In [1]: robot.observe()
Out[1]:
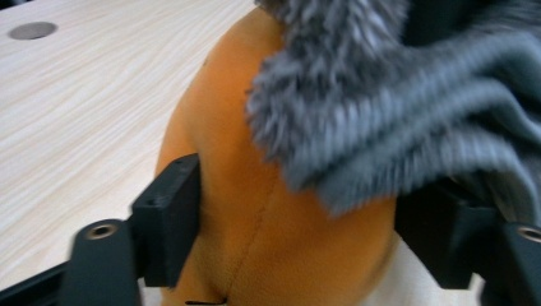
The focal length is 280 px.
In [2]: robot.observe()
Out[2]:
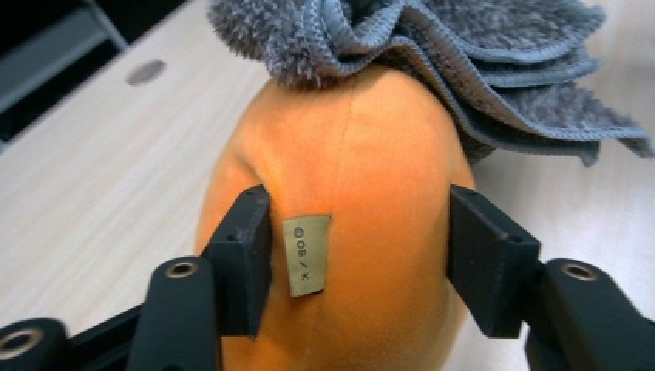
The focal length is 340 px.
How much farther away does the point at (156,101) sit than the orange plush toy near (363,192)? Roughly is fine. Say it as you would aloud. Twenty-eight centimetres.
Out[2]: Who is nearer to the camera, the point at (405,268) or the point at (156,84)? The point at (405,268).
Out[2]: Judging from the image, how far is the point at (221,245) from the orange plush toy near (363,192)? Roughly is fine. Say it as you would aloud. Four centimetres.
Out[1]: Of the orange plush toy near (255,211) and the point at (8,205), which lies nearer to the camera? The orange plush toy near (255,211).
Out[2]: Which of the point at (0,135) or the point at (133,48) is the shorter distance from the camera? The point at (133,48).
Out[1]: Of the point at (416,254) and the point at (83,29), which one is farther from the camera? The point at (83,29).
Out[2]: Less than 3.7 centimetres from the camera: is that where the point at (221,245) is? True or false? False.
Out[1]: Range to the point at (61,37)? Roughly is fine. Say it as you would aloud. Thirty-three centimetres.
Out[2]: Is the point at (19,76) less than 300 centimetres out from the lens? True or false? True.
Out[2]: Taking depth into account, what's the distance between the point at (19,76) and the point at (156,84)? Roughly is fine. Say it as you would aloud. One hundred seventy-six centimetres.
